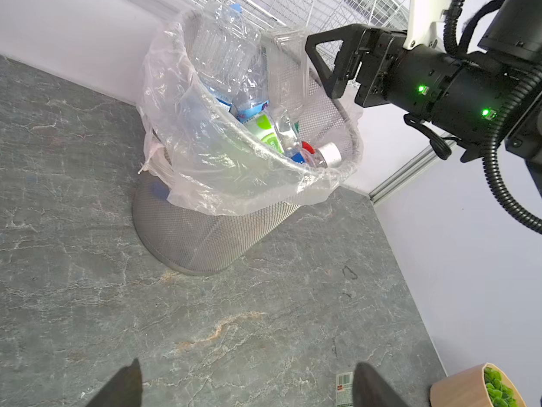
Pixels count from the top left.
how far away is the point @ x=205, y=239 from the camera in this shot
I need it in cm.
roughly 38.9 centimetres
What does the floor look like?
The floor is grey with a stone-like, veined pattern.
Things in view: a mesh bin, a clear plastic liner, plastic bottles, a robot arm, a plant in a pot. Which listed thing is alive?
Plant
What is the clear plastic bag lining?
The mesh waste bin
